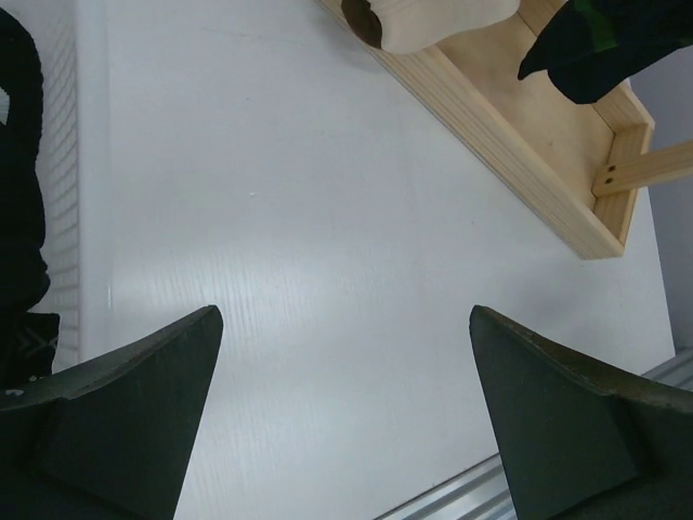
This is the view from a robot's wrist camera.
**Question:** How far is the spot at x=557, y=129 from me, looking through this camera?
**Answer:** ~57.0 centimeters.

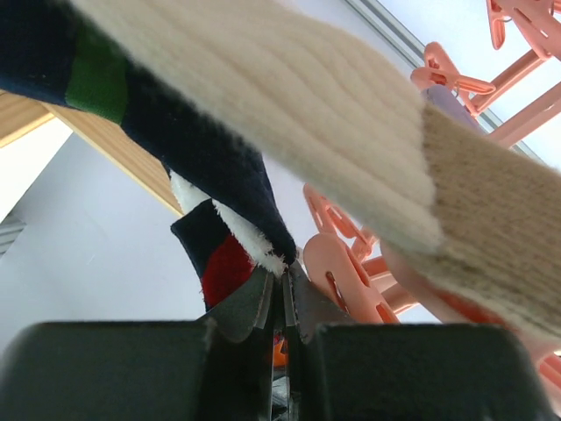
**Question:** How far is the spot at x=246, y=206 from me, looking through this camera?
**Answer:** ~13.1 centimeters.

